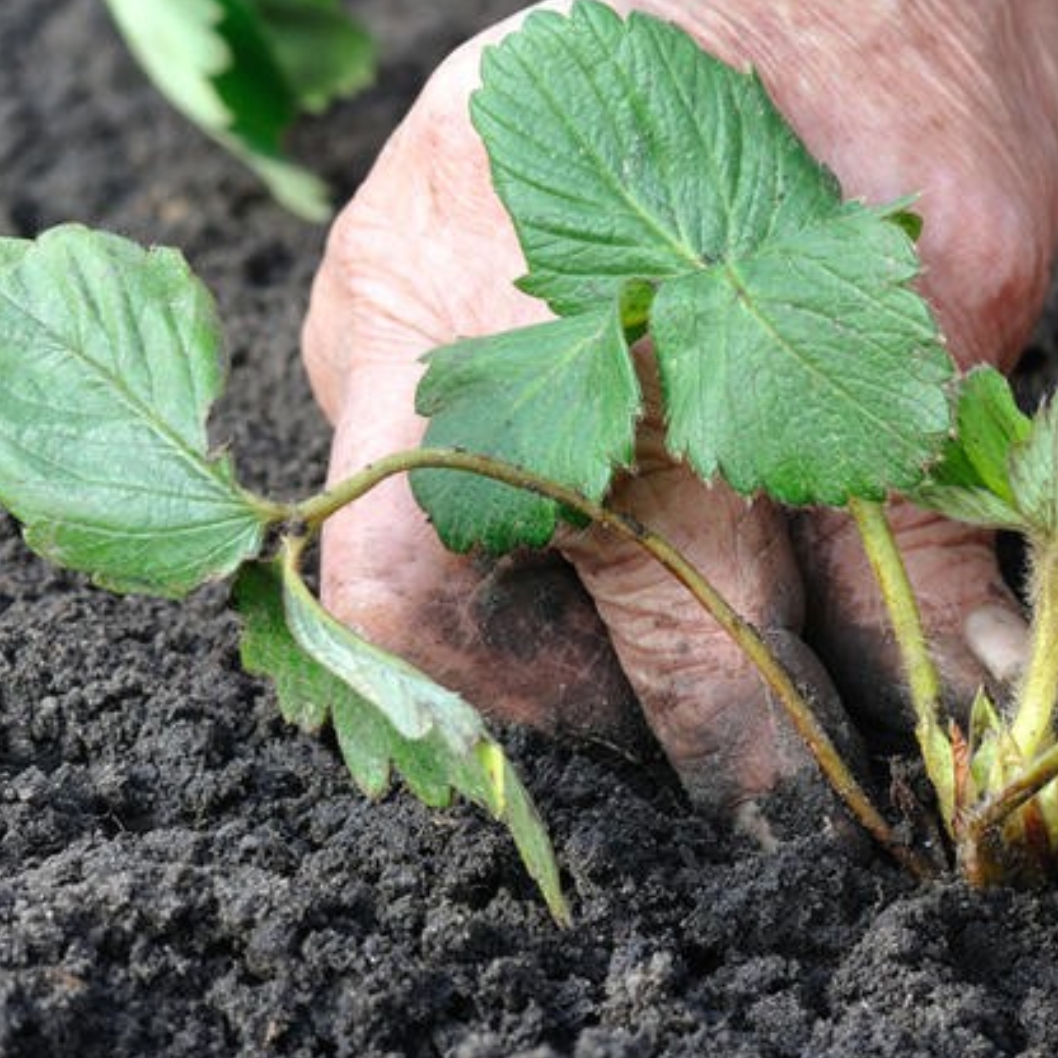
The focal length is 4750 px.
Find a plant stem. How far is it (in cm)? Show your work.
Location: (652, 553)
Opposite edges: (382, 453), (927, 871)
Span in pixels = √((927 - 382)² + (871 - 453)²) = 687 px
Physical span ≈ 8.8 cm
Depth = focal length · physical span / span in pixels = 4750 · 8.8 / 687 = 60.8 cm
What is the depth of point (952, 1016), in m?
0.612
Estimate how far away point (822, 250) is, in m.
0.600
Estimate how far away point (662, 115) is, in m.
0.612
